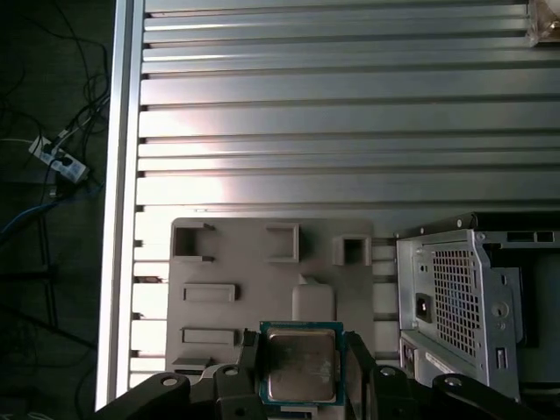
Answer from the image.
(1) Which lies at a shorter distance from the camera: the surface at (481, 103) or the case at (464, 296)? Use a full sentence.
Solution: Between the case at (464, 296) and the surface at (481, 103), the nearer to the camera turns out to be the case at (464, 296).
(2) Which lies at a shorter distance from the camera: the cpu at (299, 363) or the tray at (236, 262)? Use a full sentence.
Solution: Between the tray at (236, 262) and the cpu at (299, 363), the nearer to the camera turns out to be the cpu.
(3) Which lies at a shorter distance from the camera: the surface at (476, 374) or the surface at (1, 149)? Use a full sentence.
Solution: Between the surface at (1, 149) and the surface at (476, 374), the nearer to the camera turns out to be the surface at (476, 374).
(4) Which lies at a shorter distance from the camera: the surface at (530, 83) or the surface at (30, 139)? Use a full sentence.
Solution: Between the surface at (30, 139) and the surface at (530, 83), the nearer to the camera turns out to be the surface at (530, 83).
